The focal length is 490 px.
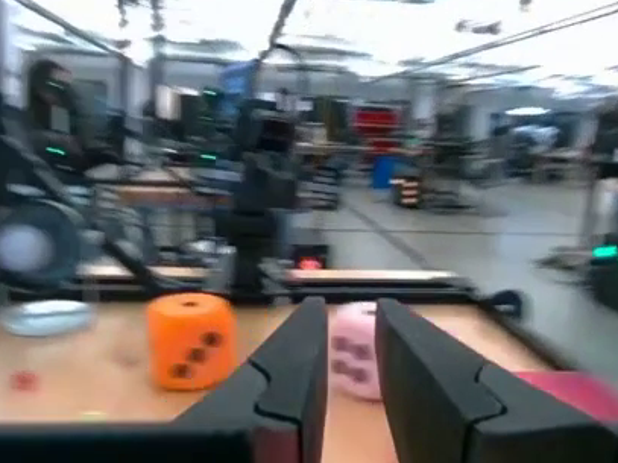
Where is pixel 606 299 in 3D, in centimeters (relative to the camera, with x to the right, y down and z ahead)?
(197.8, 45.4, 323.9)

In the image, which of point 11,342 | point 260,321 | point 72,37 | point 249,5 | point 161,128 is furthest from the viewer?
point 249,5

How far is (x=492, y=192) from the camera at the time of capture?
18.787 ft

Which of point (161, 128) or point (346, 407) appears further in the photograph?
point (161, 128)

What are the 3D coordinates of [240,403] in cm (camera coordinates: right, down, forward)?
(-0.9, 2.2, 6.2)

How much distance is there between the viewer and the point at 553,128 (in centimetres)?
556.0

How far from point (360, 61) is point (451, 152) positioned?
1.459 m

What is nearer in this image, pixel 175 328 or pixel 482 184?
pixel 175 328

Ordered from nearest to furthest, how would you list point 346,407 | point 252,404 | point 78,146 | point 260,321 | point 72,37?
point 252,404 → point 346,407 → point 260,321 → point 78,146 → point 72,37

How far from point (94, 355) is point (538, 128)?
5.909 meters

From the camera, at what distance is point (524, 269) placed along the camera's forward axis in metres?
4.133

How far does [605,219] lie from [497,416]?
167.93 inches

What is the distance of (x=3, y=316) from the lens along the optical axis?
63.5 centimetres

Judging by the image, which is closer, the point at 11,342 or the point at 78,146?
the point at 11,342

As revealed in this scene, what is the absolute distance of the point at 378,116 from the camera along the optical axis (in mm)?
5523

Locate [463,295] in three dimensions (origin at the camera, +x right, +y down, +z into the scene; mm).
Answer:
(252, 104, 798)

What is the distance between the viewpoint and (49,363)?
1.775 feet

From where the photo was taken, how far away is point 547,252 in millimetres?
4387

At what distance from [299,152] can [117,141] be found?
193.3cm

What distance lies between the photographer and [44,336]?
0.610 metres

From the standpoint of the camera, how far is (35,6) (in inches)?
166.09

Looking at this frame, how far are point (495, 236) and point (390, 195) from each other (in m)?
1.288

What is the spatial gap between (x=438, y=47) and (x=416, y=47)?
23.5cm
